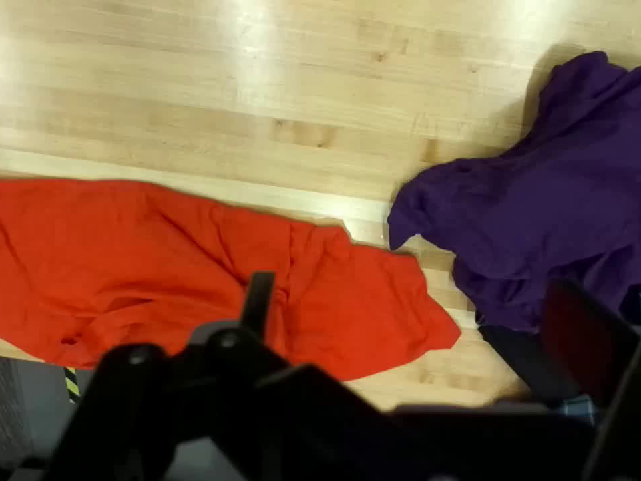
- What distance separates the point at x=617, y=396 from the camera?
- About 3.5 inches from the camera.
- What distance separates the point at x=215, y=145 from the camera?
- About 21.0 inches from the camera.
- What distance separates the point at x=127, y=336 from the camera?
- About 25.8 inches from the camera.
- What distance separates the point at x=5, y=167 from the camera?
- About 22.4 inches from the camera.
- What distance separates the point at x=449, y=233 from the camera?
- About 19.4 inches from the camera.
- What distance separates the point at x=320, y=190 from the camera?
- About 21.7 inches from the camera.
